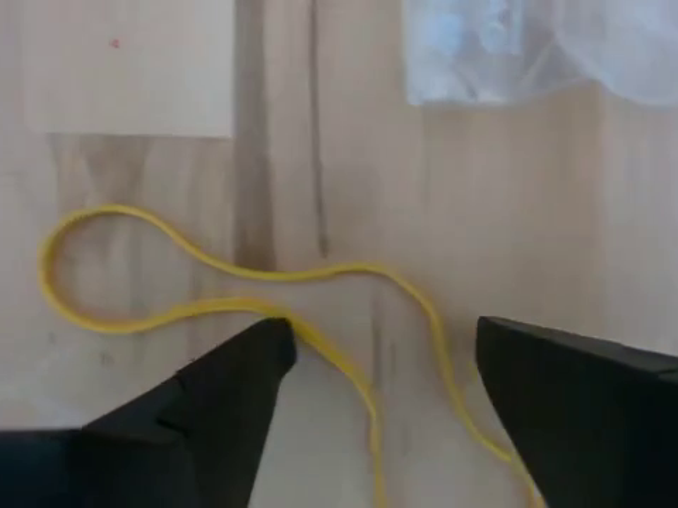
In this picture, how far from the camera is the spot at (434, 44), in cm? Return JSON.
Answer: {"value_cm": 8.9}
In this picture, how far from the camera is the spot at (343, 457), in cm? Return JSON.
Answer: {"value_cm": 9.7}
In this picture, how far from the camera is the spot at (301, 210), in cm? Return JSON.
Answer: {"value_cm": 9.0}
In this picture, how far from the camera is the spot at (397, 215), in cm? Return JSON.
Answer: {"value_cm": 9.2}
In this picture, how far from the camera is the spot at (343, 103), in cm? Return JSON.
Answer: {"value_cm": 8.9}
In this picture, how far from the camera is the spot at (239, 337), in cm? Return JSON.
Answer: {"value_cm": 8.6}
